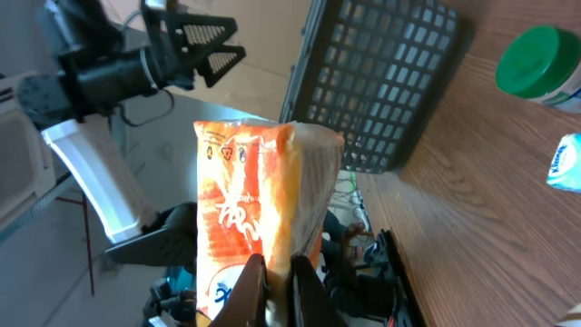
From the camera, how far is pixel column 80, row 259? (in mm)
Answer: 3684 millimetres.
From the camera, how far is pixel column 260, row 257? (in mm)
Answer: 88 millimetres.
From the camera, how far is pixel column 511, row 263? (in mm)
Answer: 326 millimetres.
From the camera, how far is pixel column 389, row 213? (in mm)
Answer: 615 millimetres.
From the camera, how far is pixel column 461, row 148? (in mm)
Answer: 453 millimetres.
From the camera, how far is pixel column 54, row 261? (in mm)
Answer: 3327 millimetres.
